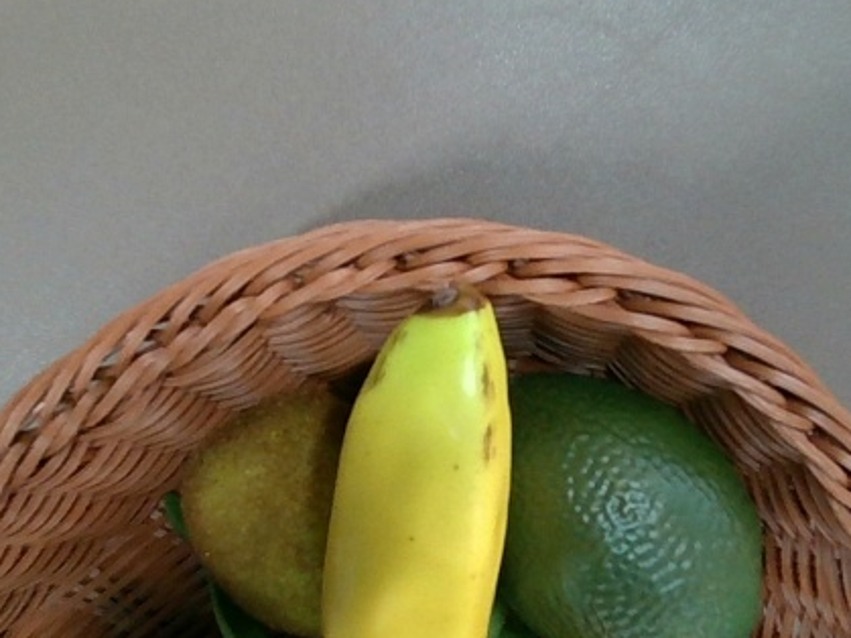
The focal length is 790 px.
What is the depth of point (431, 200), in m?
0.228
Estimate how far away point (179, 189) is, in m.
0.227
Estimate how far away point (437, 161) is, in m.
0.226
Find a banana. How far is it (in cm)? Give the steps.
Position in the image: (423, 484)
Edge pixels: (323, 590), (493, 583)
Size in the image = √((493 - 323)² + (590 - 583)²) = 170 px
Real size ≈ 3.5 cm
Depth = focal length × real size / size in the image = 790 × 3.5 / 170 = 16.3 cm
